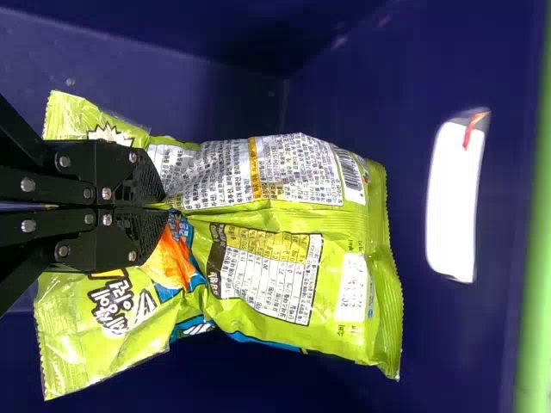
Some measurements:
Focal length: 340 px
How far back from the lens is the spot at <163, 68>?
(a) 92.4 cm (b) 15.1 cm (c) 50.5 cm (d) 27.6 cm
d
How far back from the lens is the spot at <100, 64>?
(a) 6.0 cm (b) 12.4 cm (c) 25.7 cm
c
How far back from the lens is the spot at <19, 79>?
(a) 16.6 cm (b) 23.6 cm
b
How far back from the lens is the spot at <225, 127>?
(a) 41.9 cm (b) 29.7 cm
b
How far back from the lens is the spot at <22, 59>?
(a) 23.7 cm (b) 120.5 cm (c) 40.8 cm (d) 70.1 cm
a
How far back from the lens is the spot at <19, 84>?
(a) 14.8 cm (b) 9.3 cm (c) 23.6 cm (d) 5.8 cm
c
